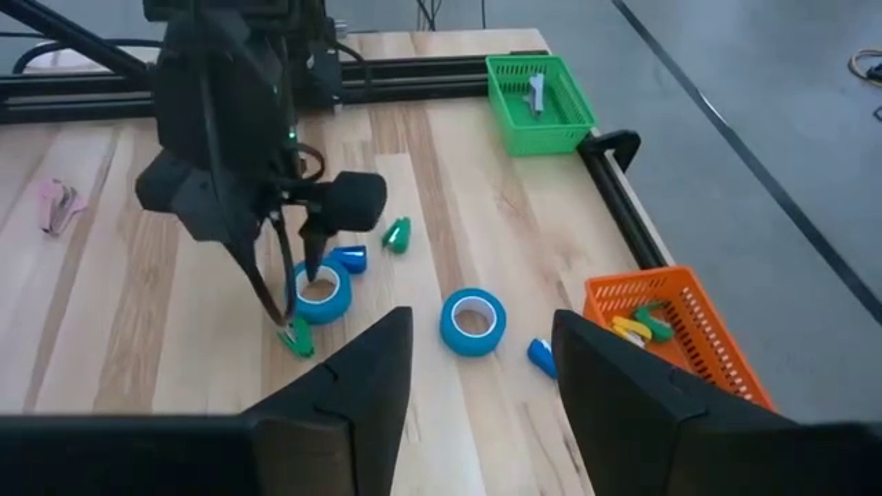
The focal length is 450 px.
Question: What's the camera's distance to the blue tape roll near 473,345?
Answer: 0.407 m.

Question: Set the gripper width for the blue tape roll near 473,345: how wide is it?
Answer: 0.060 m.

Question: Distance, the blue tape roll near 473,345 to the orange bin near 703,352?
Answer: 0.216 m.

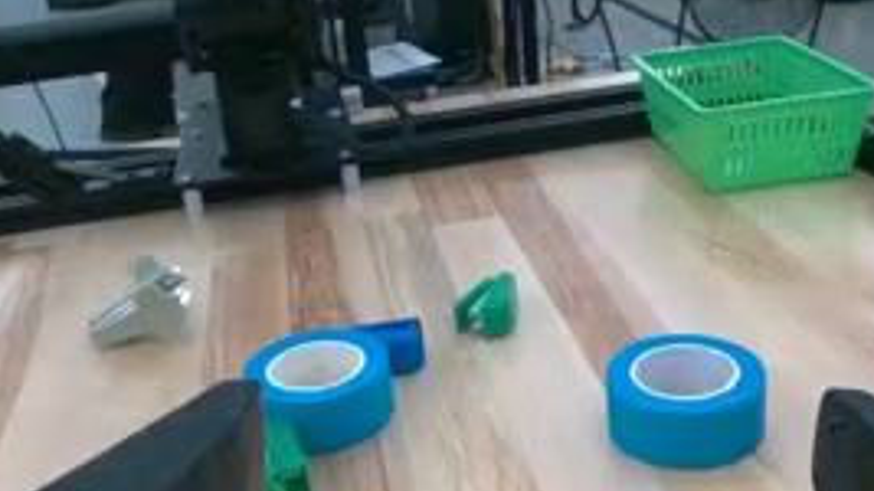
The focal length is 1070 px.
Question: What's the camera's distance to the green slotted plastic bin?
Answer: 0.622 m.

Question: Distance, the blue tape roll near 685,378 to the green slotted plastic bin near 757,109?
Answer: 0.249 m.

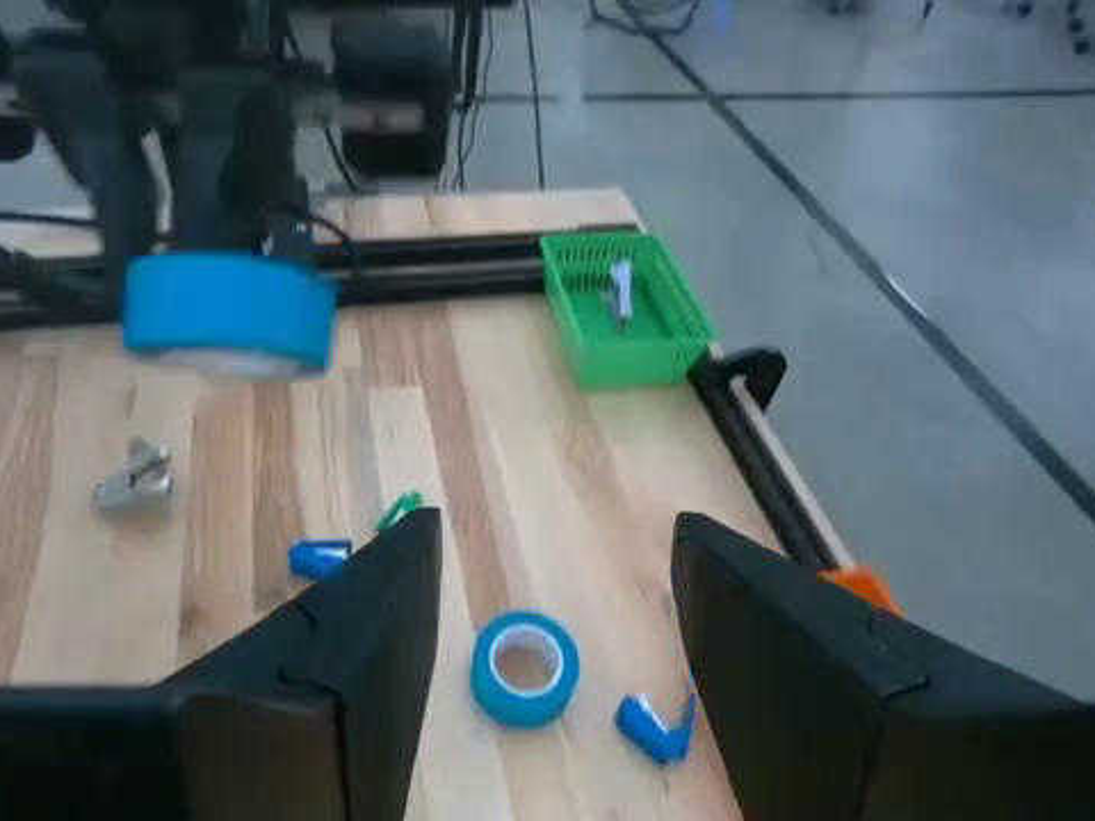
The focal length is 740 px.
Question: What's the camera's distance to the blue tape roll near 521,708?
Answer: 0.405 m.

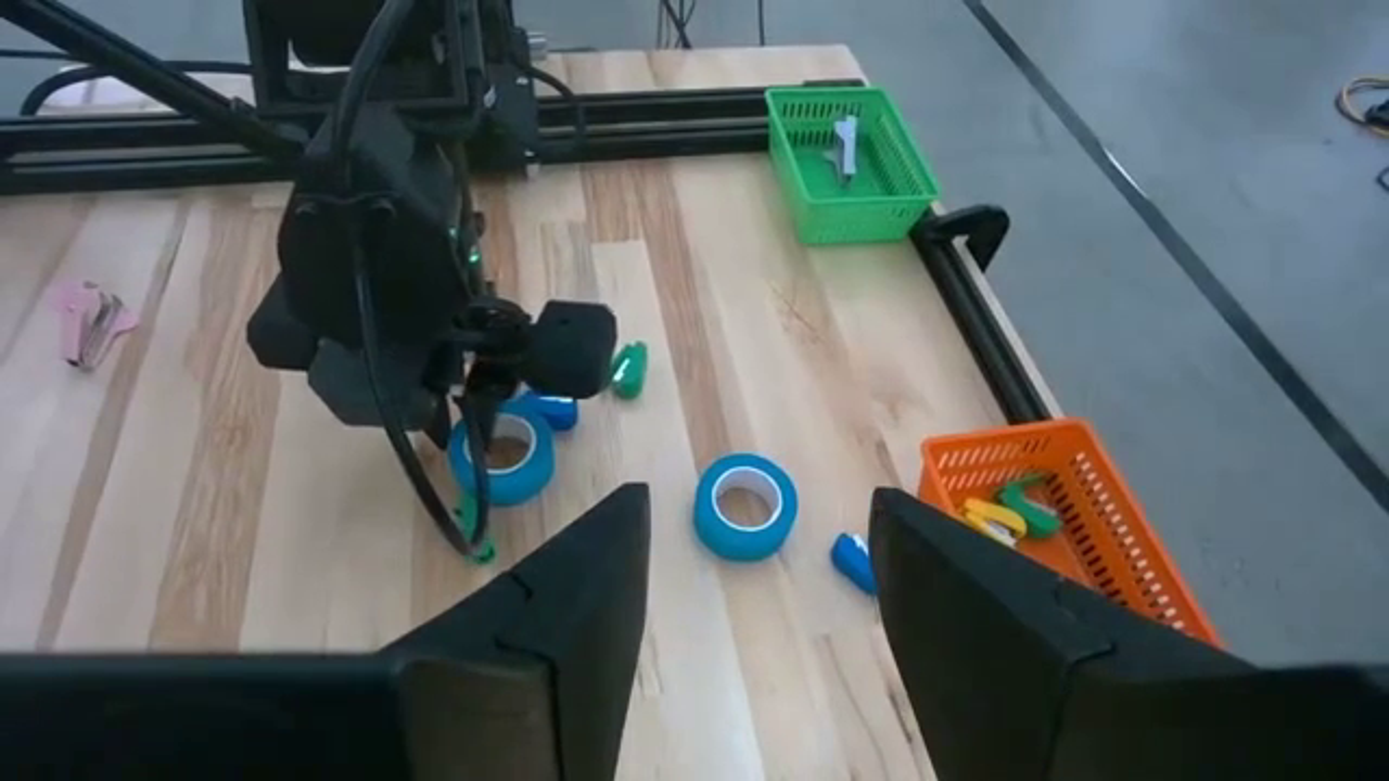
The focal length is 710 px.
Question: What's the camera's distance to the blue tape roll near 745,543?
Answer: 0.408 m.

